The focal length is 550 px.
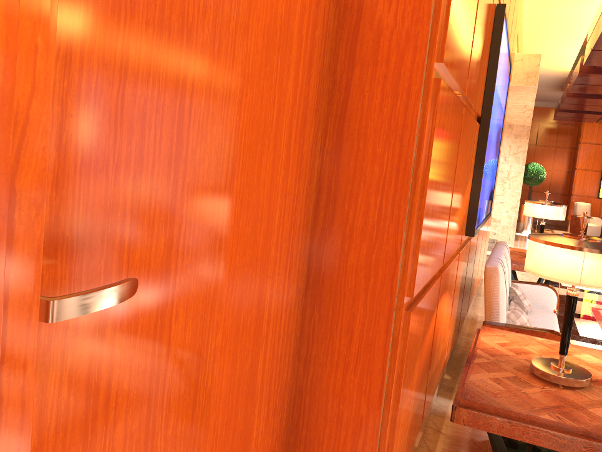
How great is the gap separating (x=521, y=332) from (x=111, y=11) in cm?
333

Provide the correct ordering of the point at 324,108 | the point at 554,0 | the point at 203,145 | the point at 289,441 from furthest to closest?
the point at 554,0, the point at 289,441, the point at 324,108, the point at 203,145

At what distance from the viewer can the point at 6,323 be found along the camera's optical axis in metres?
0.38

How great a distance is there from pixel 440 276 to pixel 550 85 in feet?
49.6

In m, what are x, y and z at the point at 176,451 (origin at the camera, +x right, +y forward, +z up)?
(-0.29, 1.32, -0.53)

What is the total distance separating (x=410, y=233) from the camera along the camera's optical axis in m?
1.86

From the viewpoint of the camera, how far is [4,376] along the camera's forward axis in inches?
15.2

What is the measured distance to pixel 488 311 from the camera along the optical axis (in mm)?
3725

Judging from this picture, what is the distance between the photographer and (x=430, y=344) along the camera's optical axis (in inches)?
102

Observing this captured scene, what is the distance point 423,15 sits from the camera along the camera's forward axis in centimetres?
175

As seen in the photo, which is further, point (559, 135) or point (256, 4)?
point (559, 135)

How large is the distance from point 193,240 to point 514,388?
1866 millimetres

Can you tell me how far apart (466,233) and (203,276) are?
2.58 m

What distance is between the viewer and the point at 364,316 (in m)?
1.91

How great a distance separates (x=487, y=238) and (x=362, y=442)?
5.23 meters

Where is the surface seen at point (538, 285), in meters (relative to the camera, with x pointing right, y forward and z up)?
(2.16, 5.07, -0.54)

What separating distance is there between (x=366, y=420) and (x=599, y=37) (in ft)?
20.9

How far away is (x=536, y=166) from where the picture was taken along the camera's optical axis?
49.2ft

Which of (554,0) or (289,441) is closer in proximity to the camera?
(289,441)

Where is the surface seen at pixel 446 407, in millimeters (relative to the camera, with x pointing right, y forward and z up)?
(947, 3653, -1184)

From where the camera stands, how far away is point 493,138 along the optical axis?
4180 mm

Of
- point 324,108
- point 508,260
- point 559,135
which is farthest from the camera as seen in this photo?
point 559,135

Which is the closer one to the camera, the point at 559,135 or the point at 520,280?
the point at 520,280
